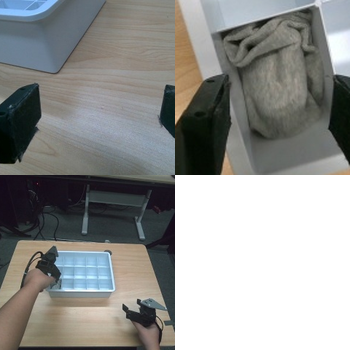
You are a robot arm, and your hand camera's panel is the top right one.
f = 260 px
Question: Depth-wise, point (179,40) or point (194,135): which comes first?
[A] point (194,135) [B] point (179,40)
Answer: [A] point (194,135)

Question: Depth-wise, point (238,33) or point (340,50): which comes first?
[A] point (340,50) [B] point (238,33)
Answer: [B] point (238,33)

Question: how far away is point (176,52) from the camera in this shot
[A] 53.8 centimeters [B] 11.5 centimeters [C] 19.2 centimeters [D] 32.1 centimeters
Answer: [C] 19.2 centimeters

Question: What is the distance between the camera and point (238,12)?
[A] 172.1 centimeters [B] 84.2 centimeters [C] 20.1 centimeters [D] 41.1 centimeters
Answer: [C] 20.1 centimeters

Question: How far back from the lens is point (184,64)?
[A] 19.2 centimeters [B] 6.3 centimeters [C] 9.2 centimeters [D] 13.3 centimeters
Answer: [A] 19.2 centimeters

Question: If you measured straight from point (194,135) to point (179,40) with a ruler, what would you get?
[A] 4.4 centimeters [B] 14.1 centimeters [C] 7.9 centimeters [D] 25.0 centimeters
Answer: [B] 14.1 centimeters

